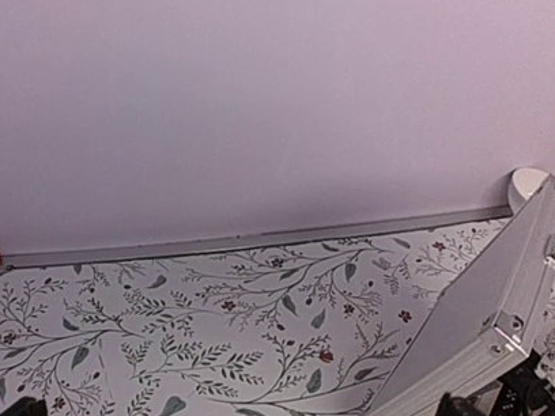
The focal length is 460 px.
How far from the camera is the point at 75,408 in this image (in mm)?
408

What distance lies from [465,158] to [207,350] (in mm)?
454

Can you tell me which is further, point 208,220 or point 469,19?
point 208,220

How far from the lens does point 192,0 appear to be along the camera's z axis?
0.416m

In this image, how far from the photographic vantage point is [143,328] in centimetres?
49.5

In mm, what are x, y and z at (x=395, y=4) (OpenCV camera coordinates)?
(133, -222, 468)

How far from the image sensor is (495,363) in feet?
0.838

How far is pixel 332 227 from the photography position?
0.657 metres

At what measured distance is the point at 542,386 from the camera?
0.313 m

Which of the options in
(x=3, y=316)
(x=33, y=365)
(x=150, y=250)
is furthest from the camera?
(x=150, y=250)

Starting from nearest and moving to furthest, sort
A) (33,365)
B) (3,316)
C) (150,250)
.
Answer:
(33,365) → (3,316) → (150,250)

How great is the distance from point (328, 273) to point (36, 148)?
388mm

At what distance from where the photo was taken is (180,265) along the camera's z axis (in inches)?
22.51

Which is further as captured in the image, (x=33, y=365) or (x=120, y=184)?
(x=120, y=184)

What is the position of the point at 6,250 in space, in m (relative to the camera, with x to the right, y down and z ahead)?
(-0.372, 0.062, 0.561)

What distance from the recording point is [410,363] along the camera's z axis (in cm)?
37.3

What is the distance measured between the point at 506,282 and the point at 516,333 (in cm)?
4.6

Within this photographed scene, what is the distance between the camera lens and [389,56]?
50.9cm

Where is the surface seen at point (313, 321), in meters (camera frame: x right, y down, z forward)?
(0.043, 0.132, 0.527)

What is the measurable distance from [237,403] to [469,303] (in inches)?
9.77

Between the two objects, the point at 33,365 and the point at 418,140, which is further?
the point at 418,140

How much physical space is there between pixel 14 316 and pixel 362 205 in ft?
1.601

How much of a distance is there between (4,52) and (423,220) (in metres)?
0.601
